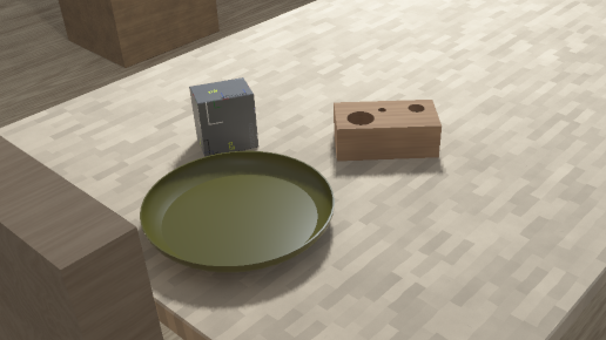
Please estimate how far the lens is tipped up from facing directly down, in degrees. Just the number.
56

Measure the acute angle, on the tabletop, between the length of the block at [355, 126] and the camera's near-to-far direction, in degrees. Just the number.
90

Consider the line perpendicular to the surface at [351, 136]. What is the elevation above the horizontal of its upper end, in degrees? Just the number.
0

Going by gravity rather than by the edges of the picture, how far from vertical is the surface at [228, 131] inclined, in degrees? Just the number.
0

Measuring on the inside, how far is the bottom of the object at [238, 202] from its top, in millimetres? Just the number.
20

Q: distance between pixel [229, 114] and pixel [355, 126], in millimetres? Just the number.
144

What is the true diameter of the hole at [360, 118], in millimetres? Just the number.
32

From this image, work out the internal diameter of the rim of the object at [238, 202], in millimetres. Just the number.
191

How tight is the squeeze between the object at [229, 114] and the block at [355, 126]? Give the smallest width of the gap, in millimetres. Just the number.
92

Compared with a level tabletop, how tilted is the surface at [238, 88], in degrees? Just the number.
0

